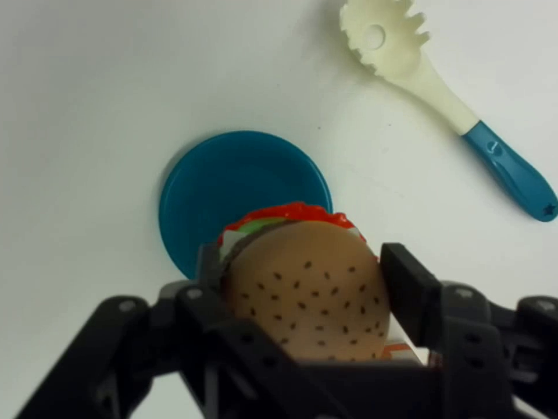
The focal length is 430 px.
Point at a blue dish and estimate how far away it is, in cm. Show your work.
Location: (243, 173)
Edge pixels: (160, 228), (308, 157)
Size in the image = sqrt((308 - 160)^2 + (228 - 157)^2) = 164 px
Actual size: about 9.4 cm
Depth = focal length * actual size / size in the image = 430 * 9.4 / 164 = 24.6 cm
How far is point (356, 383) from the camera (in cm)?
9.0
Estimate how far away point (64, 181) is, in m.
0.259
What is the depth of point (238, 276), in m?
0.154
